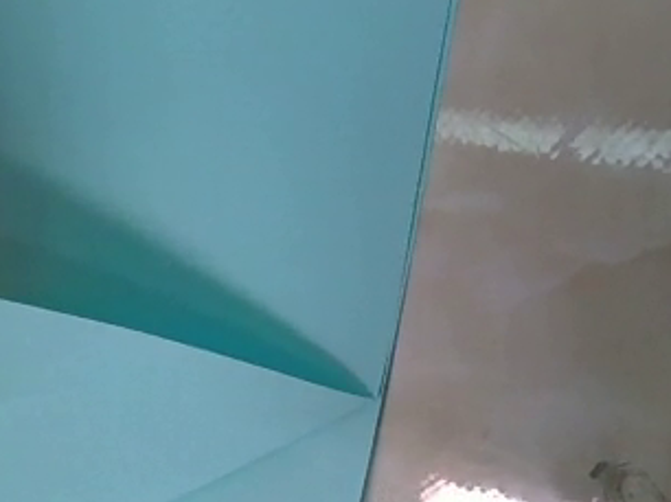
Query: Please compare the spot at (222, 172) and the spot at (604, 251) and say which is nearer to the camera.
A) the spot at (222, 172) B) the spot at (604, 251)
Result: B
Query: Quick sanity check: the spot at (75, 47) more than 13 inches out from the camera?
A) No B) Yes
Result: A
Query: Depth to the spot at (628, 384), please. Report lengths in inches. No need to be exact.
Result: 4 inches
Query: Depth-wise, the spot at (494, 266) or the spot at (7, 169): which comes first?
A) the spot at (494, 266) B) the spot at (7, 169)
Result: A
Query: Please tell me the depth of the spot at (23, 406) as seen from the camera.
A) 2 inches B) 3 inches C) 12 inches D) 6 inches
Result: D
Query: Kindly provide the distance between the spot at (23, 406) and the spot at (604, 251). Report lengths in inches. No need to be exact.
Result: 4 inches
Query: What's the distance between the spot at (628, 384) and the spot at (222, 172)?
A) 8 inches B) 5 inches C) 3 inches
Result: C
